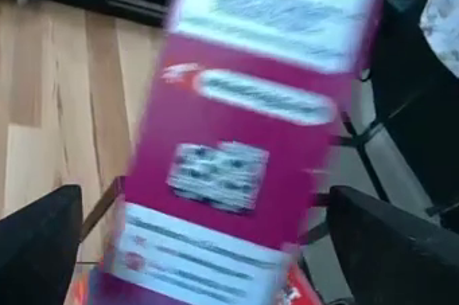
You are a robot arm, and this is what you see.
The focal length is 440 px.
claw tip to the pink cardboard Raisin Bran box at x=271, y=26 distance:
47 mm
